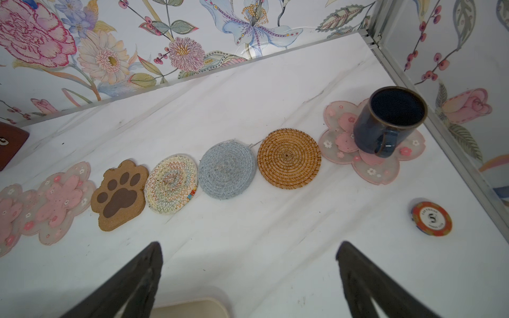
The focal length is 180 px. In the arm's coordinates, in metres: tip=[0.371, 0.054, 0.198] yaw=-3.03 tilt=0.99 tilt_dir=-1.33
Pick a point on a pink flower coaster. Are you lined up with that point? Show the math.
Pink flower coaster: at (379, 170)
Where the gripper would land, going straight down: (271, 254)
Gap right in the image ≈ 0.172 m
Gap up in the image ≈ 0.104 m
Image right, in the arm's axes = (cos(yaw), sin(yaw)) = (cos(-3.03), sin(-3.03)) = (-0.994, -0.111)
Image up, in the arm's axes = (-sin(yaw), cos(yaw)) = (0.111, -0.994)
Move = gap right * image right + gap up * image up = 0.172 * (-0.994, -0.111) + 0.104 * (0.111, -0.994) = (-0.159, -0.122) m
Target = tip + move = (0.371, 0.054) + (-0.159, -0.122) = (0.212, -0.068) m
Distance to move = sqrt((-0.159)^2 + (-0.122)^2) = 0.200 m
Lined up (within 0.02 m)? 0.200 >= 0.02, so no
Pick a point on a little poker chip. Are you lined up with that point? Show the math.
Little poker chip: at (432, 219)
Where the gripper would land, going straight down: (271, 254)
Gap right in the image ≈ 0.208 m
Gap up in the image ≈ 0.034 m
Image right, in the arm's axes = (cos(yaw), sin(yaw)) = (cos(-3.03), sin(-3.03)) = (-0.994, -0.111)
Image up, in the arm's axes = (-sin(yaw), cos(yaw)) = (0.111, -0.994)
Move = gap right * image right + gap up * image up = 0.208 * (-0.994, -0.111) + 0.034 * (0.111, -0.994) = (-0.203, -0.057) m
Target = tip + move = (0.371, 0.054) + (-0.203, -0.057) = (0.168, -0.003) m
Distance to move = sqrt((-0.203)^2 + (-0.057)^2) = 0.211 m
Lined up (within 0.02 m)? 0.211 >= 0.02, so no
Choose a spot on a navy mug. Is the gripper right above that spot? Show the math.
Navy mug: at (395, 111)
Where the gripper would land, going straight down: (271, 254)
Gap right in the image ≈ 0.192 m
Gap up in the image ≈ 0.165 m
Image right, in the arm's axes = (cos(yaw), sin(yaw)) = (cos(-3.03), sin(-3.03)) = (-0.994, -0.111)
Image up, in the arm's axes = (-sin(yaw), cos(yaw)) = (0.111, -0.994)
Move = gap right * image right + gap up * image up = 0.192 * (-0.994, -0.111) + 0.165 * (0.111, -0.994) = (-0.173, -0.185) m
Target = tip + move = (0.371, 0.054) + (-0.173, -0.185) = (0.198, -0.131) m
Distance to move = sqrt((-0.173)^2 + (-0.185)^2) = 0.253 m
Lined up (within 0.02 m)? 0.253 >= 0.02, so no
